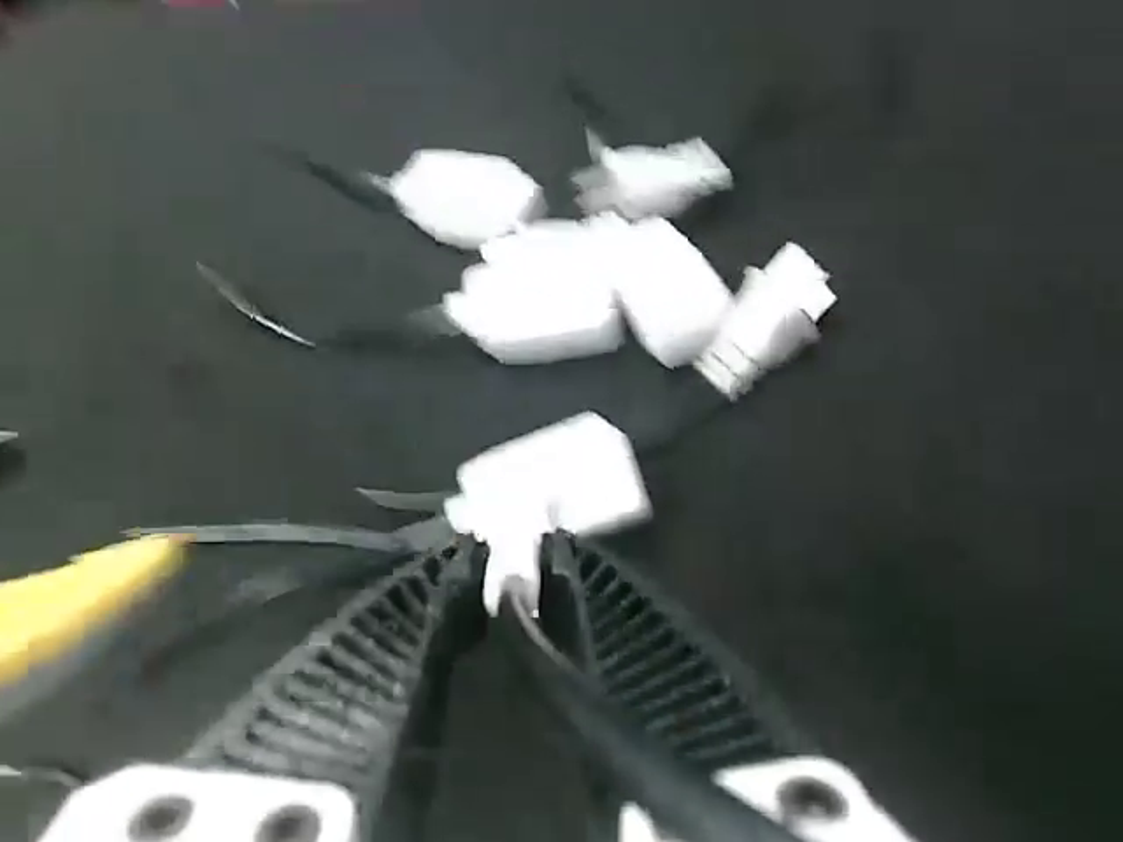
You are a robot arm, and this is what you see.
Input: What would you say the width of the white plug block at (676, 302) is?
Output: The width of the white plug block at (676, 302) is 4.5cm.
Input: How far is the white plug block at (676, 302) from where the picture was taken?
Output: In camera coordinates, the white plug block at (676, 302) has a depth of 26.5cm.
